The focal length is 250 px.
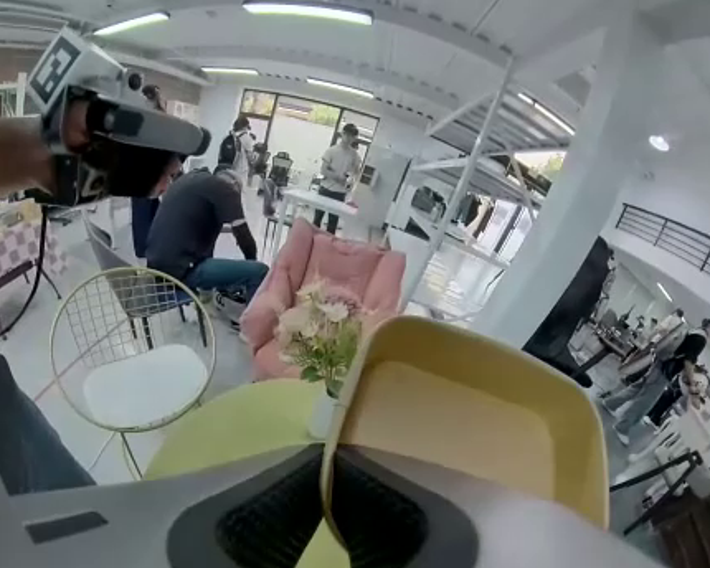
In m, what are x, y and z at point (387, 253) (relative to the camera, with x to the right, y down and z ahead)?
(0.177, -0.169, 1.376)

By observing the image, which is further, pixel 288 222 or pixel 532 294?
pixel 288 222

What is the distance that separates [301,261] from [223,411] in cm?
94.5

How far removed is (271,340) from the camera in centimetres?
101.6

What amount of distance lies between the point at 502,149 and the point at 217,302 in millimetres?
2732

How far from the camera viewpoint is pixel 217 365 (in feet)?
4.463

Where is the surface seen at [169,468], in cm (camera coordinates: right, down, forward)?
(-31.7, 30.3, 28.2)

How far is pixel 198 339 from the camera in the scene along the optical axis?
143.5 cm

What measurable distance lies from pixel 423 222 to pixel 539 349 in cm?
110.4

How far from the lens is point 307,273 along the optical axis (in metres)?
1.326

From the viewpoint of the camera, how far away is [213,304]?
1.740m

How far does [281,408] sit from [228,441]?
0.132 meters

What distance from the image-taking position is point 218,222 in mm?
1209

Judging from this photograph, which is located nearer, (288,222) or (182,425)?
(182,425)

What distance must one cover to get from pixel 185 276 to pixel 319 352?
112.2 centimetres

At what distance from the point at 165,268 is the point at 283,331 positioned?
1.087 metres

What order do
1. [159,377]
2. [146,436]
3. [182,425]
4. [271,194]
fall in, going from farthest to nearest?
[271,194], [146,436], [159,377], [182,425]

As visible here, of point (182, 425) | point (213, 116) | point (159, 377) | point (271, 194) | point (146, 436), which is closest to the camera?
point (182, 425)

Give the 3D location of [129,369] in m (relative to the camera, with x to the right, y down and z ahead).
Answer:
(-0.765, 0.261, 0.616)

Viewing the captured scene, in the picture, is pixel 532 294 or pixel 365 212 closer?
pixel 532 294

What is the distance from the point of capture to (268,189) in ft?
9.161

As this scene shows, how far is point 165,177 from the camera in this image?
195 mm

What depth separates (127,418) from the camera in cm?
48.6
